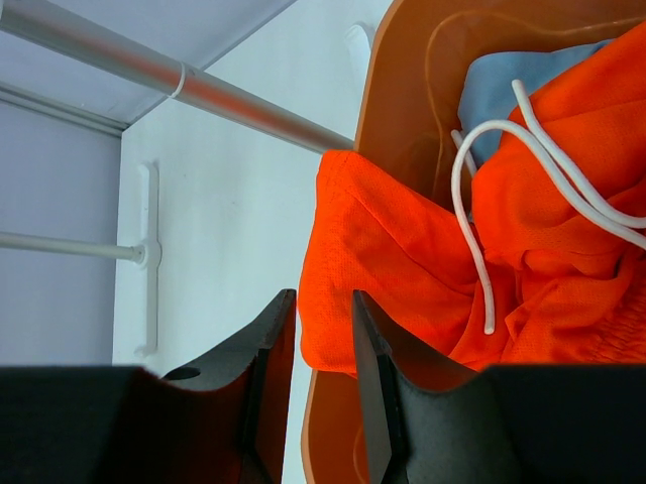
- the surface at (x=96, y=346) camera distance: 83.3 centimeters
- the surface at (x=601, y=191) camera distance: 20.4 centimeters
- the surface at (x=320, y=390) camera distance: 26.2 centimeters
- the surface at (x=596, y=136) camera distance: 20.5 centimeters
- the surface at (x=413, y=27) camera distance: 26.6 centimeters
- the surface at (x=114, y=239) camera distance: 89.8 centimeters
